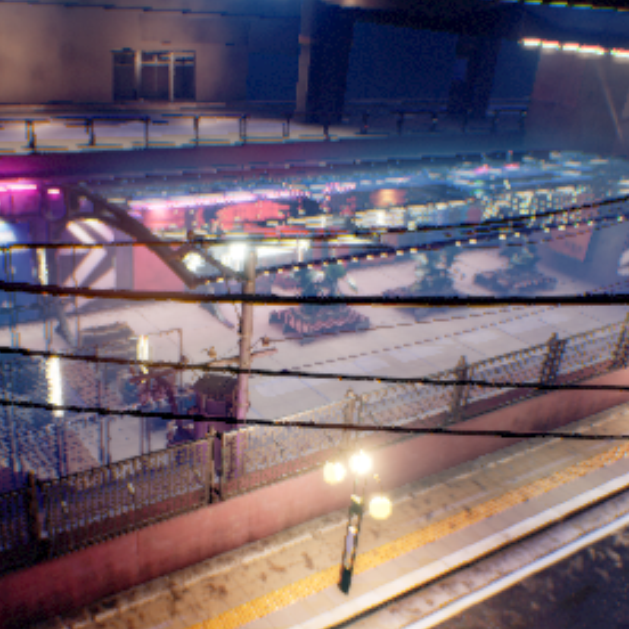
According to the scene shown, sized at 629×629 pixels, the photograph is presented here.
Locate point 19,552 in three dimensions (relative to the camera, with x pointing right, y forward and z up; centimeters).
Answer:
(-386, 899, -312)

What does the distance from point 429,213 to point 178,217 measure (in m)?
15.1

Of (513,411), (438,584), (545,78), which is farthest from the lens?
(545,78)

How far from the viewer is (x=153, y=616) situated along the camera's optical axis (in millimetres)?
9499

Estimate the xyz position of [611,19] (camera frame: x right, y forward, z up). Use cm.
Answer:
(1154, 3110, 1128)

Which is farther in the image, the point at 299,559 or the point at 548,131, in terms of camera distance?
the point at 548,131

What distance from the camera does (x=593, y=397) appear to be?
15965mm

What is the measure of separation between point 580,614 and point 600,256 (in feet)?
119

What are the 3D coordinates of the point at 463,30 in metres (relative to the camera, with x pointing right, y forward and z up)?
(7.24, 38.81, 13.72)

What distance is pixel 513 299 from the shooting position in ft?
9.70

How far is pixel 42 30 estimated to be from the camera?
47.9m

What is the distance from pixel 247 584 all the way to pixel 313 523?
182 cm

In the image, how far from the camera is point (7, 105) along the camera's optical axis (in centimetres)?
4753

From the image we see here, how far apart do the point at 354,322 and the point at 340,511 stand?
22.3 meters

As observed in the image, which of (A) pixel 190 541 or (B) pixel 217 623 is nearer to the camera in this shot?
(B) pixel 217 623

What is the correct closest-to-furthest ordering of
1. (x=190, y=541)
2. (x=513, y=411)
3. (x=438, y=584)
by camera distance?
(x=190, y=541) < (x=438, y=584) < (x=513, y=411)

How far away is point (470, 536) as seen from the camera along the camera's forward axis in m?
11.9

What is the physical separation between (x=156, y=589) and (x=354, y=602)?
288 centimetres

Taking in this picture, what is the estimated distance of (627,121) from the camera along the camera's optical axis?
42.0 m

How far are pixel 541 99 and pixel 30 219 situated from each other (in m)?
30.8

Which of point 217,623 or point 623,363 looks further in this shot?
point 623,363

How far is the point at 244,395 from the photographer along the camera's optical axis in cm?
1273

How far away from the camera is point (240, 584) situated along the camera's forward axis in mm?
10257
